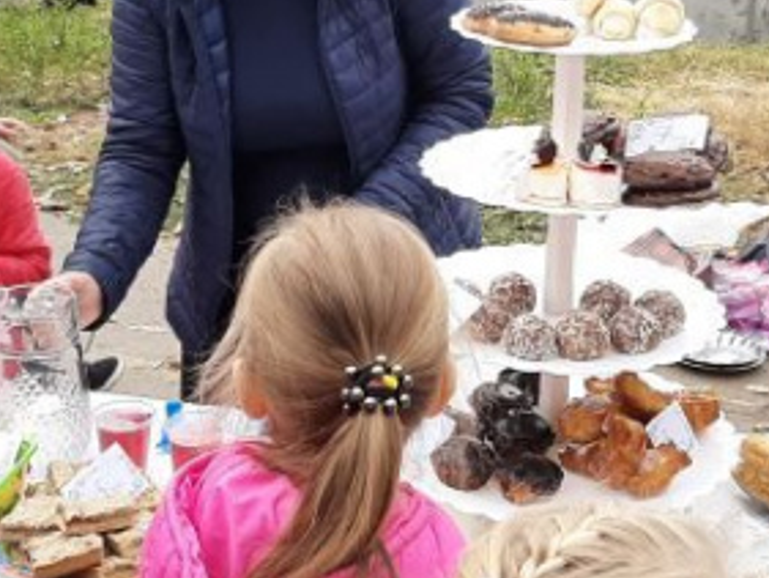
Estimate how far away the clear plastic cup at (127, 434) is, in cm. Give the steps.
Edges: (139, 402), (139, 467)
Physical span ≈ 10.2 cm
Span in pixels = 467 - 402 = 65 px
Focal length ≈ 1430 px
Depth = focal length · physical span / span in pixels = 1430 · 10.2 / 65 = 224.4 cm
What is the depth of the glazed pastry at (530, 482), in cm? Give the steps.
Edges: (496, 476), (564, 476)
Physical span ≈ 9.1 cm
Span in pixels = 564 - 496 = 68 px
Depth = focal length · physical span / span in pixels = 1430 · 9.1 / 68 = 191.4 cm
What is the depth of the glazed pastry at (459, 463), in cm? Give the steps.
Edges: (431, 463), (495, 463)
Physical span ≈ 8.6 cm
Span in pixels = 495 - 431 = 64 px
Depth = focal length · physical span / span in pixels = 1430 · 8.6 / 64 = 192.2 cm
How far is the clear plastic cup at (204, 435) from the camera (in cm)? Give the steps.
Edges: (169, 455), (243, 415)
Physical span ≈ 13.1 cm
Span in pixels = √((243 - 169)² + (455 - 415)²) = 84 px
Depth = focal length · physical span / span in pixels = 1430 · 13.1 / 84 = 223.0 cm
